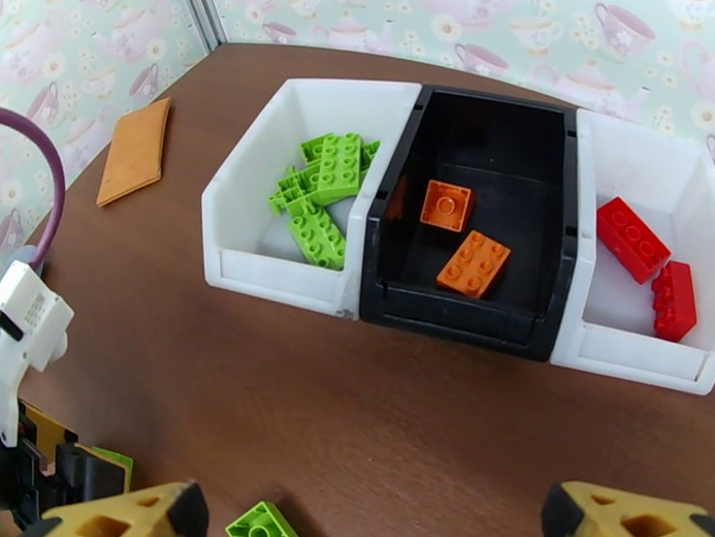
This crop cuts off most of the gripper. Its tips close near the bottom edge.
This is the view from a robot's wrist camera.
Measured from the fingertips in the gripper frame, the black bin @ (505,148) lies 94 millimeters to the right, 44 millimeters up and 283 millimeters forward.
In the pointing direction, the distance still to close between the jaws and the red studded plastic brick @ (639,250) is 201 millimeters.
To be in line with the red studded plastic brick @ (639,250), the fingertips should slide 184 millimeters to the right.
